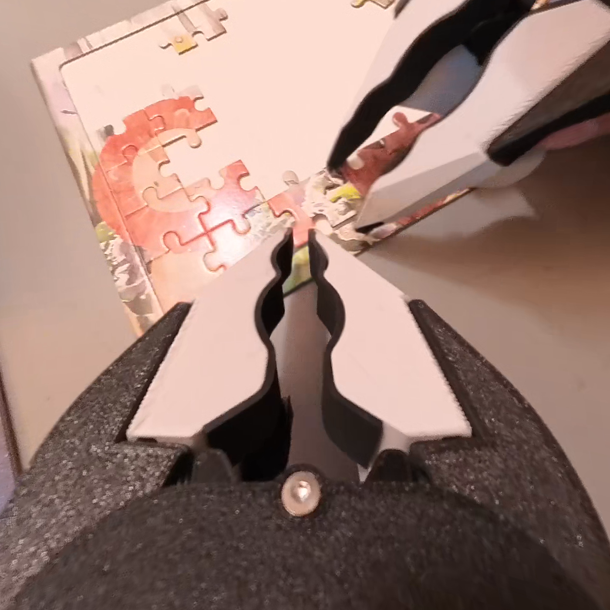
(1) distance camera the spot at (307, 64)
(Unit: inches) Just the number.
Solution: 7.6
(2) I'd like the distance from the camera to the spot at (536, 157). (Unit: inches) Just the number.
Solution: 5.2
(3) How far is the spot at (382, 182) from where the picture was taken? (Unit: inches) Just the number.
Solution: 5.3
(4) If you measured from the camera, how much farther would the spot at (333, 216) be than the spot at (511, 102)? (Unit: inches) Just the number.
Solution: 2.9
